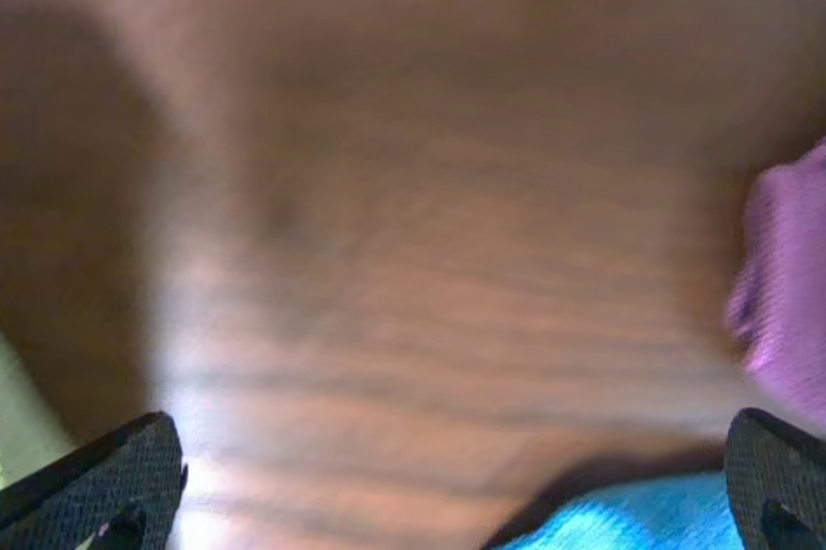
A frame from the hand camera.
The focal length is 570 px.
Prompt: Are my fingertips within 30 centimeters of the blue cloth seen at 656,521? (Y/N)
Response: Y

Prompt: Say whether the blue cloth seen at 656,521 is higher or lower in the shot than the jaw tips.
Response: In the shot, the blue cloth seen at 656,521 appears lower than the jaw tips.

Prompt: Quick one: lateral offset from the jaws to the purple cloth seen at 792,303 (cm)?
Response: Centering the tool tip on the purple cloth seen at 792,303 calls for a sideways translation of 11.0 centimeters right.

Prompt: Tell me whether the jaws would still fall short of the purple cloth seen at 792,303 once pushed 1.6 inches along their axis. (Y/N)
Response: Y

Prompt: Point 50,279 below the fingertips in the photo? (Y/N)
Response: N.

